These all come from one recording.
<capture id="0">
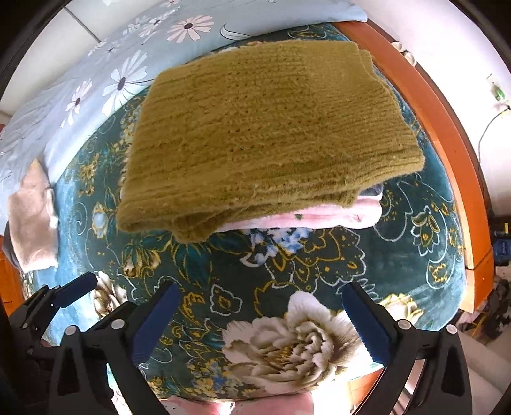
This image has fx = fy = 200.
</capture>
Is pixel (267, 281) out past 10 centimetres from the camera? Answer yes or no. Yes.
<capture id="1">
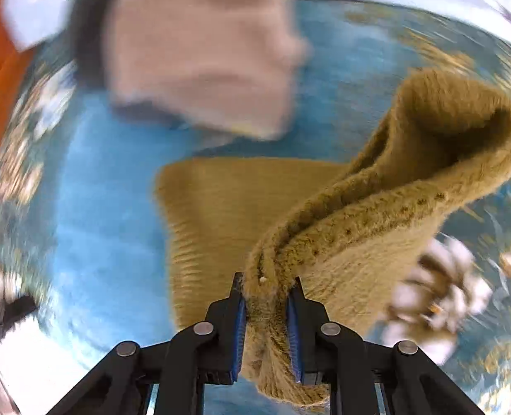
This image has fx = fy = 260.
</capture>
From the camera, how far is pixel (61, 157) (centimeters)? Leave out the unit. 40.8
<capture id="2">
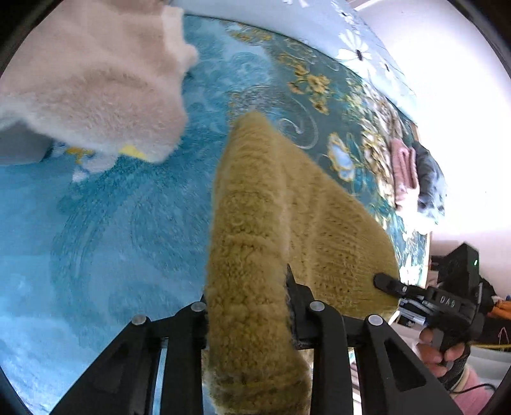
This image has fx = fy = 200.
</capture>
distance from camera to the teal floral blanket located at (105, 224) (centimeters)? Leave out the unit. 15.9
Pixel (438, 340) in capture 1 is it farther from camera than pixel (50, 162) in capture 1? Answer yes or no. No.
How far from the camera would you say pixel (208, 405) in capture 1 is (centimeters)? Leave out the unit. 28.3
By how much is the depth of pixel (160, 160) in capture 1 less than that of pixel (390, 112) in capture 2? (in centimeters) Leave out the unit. 13.3
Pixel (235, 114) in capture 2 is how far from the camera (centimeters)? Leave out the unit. 21.6
